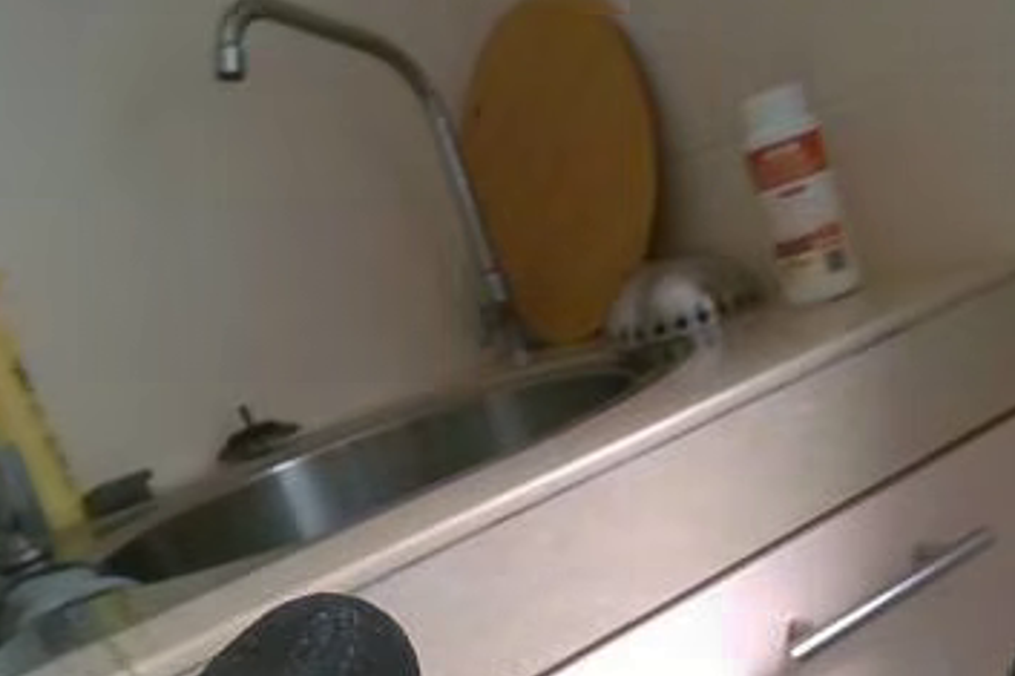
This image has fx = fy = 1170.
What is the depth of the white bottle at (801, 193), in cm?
75.3
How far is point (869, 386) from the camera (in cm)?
63.4
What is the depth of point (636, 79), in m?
0.911
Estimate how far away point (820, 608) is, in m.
0.625
